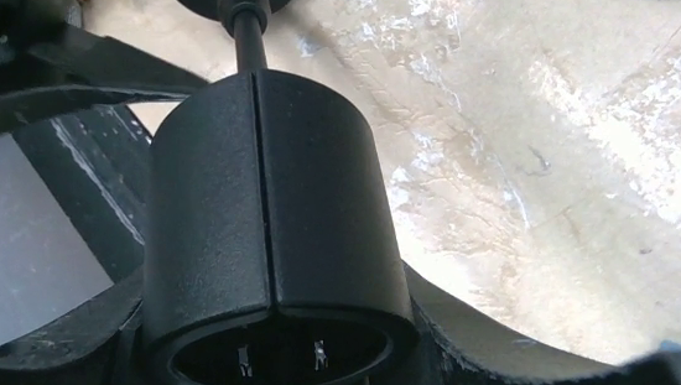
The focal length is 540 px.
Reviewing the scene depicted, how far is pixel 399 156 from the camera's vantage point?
0.360 m

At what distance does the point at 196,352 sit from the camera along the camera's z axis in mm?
96

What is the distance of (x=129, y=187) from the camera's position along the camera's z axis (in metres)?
0.429

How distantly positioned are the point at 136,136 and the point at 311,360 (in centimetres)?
36.3

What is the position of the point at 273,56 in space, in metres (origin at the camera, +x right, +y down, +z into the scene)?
(-0.050, -0.099, 0.386)

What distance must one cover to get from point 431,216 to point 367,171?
10.25 inches

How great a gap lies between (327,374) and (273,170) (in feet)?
0.147

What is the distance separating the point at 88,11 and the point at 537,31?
0.357 meters

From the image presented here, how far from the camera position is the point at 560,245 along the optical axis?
0.332 meters

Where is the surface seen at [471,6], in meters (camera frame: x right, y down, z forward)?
(0.080, -0.115, 0.339)

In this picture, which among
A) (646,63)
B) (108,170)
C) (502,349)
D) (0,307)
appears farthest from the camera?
(0,307)

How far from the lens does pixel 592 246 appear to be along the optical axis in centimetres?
32.6

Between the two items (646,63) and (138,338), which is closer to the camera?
(138,338)

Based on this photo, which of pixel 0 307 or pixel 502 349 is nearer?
pixel 502 349

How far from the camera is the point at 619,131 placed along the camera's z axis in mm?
318

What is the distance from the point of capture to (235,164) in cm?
8.9

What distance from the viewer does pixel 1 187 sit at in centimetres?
47.7

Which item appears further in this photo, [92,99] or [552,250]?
[552,250]

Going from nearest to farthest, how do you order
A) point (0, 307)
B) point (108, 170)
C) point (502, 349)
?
point (502, 349), point (108, 170), point (0, 307)

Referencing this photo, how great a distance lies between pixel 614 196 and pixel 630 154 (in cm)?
2.5

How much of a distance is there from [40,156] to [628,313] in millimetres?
465

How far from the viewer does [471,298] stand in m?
0.350

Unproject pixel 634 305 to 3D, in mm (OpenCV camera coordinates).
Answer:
(165, 63, 322)
